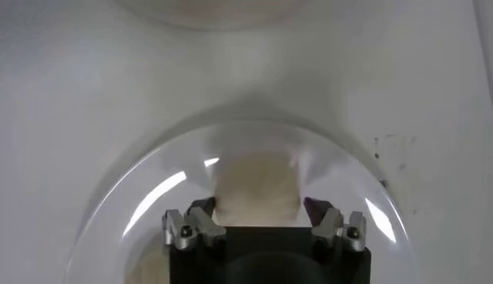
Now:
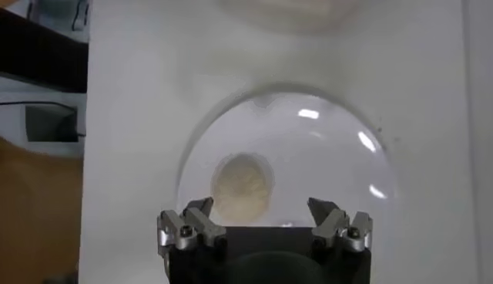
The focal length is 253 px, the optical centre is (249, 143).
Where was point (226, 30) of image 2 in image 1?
[128, 44]
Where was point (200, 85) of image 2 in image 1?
[96, 130]
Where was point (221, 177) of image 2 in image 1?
[138, 270]
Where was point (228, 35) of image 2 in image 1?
[132, 51]
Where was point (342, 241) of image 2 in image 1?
on the gripper
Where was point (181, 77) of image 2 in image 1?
[65, 121]
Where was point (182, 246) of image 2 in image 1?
on the gripper
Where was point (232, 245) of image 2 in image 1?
on the gripper
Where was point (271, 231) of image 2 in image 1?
on the gripper
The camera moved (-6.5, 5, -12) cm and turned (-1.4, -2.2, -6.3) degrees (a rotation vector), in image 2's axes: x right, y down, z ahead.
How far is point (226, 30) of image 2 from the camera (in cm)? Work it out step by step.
Same point in image 1: (128, 44)
Lens distortion: small
Without the rotation = (128, 44) rotated by (1.4, 2.2, 6.3) degrees = (150, 26)
Shift in x = 150 - 226 = -76 px
Pixels from centre = 150 - 249 = -99 px
Depth = (focal length · move right - pixels from centre · move ahead) / shift = (253 · (-6.5) - (-99) · (-12)) / (-76) = (-1644.5 - 1188) / (-76) = -2832.5 / (-76) = 37.3 cm
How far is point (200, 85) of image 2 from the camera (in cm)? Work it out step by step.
Same point in image 1: (96, 130)
Lens distortion: small
Without the rotation = (96, 130) rotated by (1.4, 2.2, 6.3) degrees = (111, 108)
Shift in x = 111 - 200 = -89 px
Pixels from centre = 111 - 249 = -138 px
Depth = (focal length · move right - pixels from centre · move ahead) / shift = (253 · (-6.5) - (-138) · (-12)) / (-89) = (-1644.5 - 1656) / (-89) = -3300.5 / (-89) = 37.1 cm
